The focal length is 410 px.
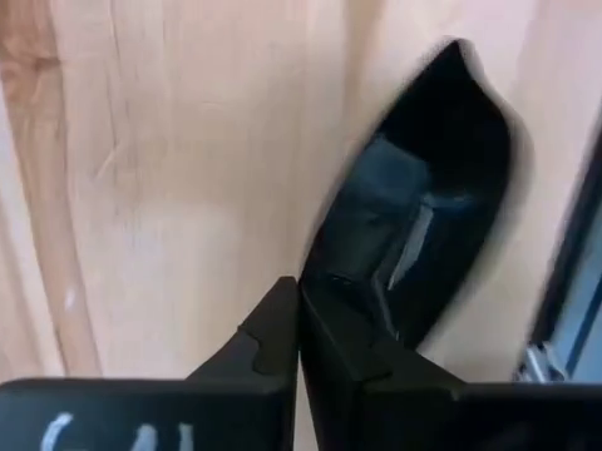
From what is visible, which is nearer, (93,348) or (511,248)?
(93,348)

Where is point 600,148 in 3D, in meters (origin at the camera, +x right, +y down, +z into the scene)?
(0.136, -0.035, 0.197)

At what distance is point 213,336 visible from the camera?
15.8cm

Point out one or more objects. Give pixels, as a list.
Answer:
- glossy black mini plate (428, 199)

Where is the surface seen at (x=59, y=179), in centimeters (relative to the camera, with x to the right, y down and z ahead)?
(-7.3, -1.4, 11.7)

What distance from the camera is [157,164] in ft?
0.415

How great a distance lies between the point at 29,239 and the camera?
0.120 metres

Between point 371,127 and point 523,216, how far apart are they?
0.095 meters

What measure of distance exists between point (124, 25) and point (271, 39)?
0.043 m

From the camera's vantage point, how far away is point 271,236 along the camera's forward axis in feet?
0.496

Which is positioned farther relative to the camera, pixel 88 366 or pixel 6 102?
pixel 88 366

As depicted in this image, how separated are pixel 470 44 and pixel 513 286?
12.2 cm

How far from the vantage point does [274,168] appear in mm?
142

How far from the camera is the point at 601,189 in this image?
20.8 cm

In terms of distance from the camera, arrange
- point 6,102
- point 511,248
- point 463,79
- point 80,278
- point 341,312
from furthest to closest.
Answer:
point 511,248, point 463,79, point 80,278, point 6,102, point 341,312

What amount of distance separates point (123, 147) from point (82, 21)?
35 mm

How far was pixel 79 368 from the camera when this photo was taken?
0.468 ft

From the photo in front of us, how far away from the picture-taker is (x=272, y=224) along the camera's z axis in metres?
0.150
